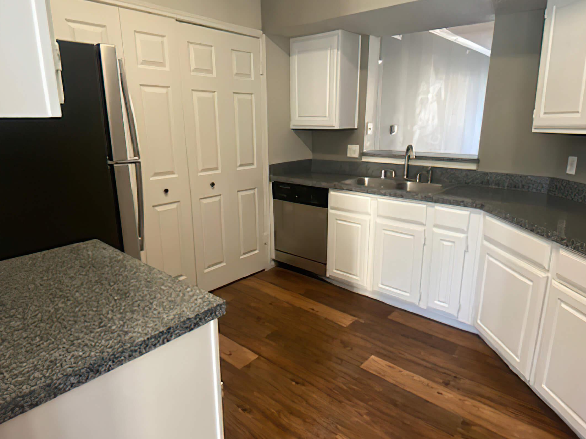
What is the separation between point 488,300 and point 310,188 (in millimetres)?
1549

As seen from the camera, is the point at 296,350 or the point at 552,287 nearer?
the point at 552,287

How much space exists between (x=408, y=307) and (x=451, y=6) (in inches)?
79.2

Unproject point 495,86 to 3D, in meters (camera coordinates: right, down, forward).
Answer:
(1.41, -0.93, 2.65)

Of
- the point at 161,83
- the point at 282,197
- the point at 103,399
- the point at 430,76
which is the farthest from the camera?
the point at 430,76

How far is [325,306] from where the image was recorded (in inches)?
114

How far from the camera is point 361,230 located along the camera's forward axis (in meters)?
2.89

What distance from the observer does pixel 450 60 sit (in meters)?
4.19

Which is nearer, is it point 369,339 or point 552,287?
point 552,287

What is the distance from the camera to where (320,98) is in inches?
126

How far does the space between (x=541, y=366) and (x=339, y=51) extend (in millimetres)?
2496

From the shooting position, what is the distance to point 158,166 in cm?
260

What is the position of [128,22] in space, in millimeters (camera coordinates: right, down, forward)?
(-987, -1183, 2321)

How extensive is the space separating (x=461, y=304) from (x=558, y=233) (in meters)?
0.94

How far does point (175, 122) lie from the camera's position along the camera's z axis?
2.65m

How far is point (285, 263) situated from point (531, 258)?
7.12 ft

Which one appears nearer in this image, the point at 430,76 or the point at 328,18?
the point at 328,18

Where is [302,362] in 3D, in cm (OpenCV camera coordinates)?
(6, 83, 222)

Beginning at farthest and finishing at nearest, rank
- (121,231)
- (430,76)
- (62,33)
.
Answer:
(430,76) → (62,33) → (121,231)

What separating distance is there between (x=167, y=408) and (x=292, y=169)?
2.85 meters

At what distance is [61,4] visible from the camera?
2.06 metres

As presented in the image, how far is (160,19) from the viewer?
2469 millimetres

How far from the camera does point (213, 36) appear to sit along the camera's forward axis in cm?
279
